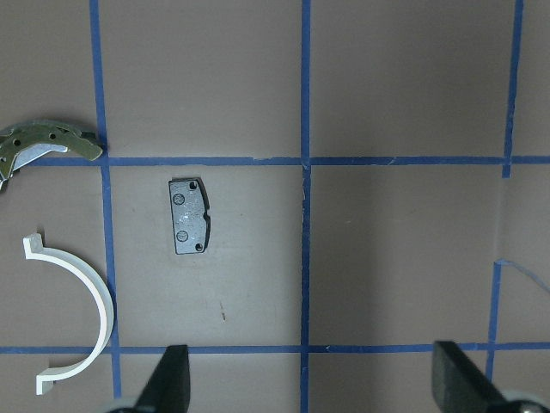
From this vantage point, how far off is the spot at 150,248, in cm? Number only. 49.0
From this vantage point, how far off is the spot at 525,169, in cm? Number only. 48.1
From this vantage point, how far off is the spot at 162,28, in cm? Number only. 45.3
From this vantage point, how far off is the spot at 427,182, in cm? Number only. 48.2
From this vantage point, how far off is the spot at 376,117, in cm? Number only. 47.0
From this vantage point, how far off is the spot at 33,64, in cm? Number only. 45.7
